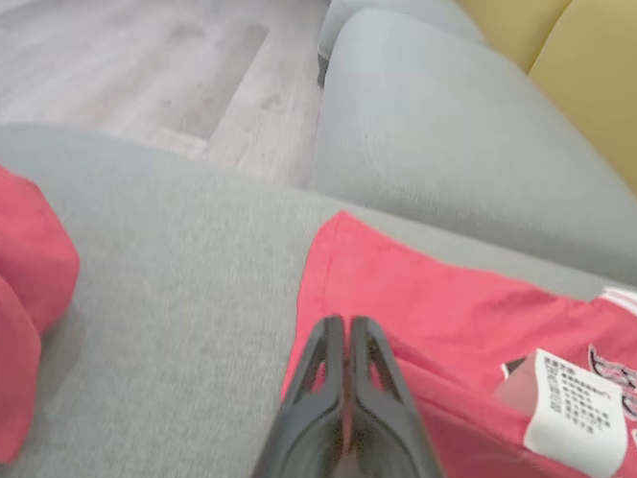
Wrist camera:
shallower of the spot at pixel x=396, y=212 and the spot at pixel x=203, y=423:
The spot at pixel x=203, y=423.
the garment at x=444, y=314 distance from lens:
332 millimeters.
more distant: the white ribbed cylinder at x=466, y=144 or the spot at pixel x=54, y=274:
No white ribbed cylinder in this image.
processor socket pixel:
No processor socket visible.
